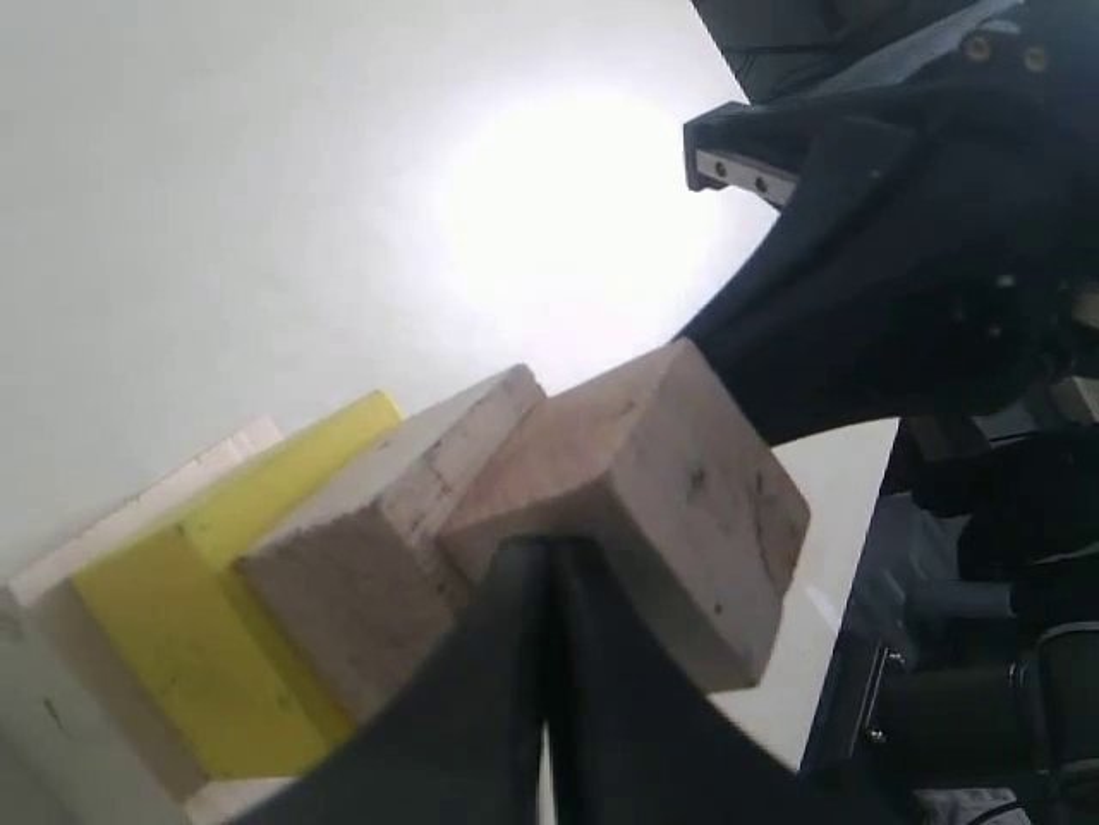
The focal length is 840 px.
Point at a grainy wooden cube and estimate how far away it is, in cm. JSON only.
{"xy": [646, 463], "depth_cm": 12.7}
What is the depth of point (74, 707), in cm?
20.5
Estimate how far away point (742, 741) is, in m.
0.071
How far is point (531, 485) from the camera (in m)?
0.132
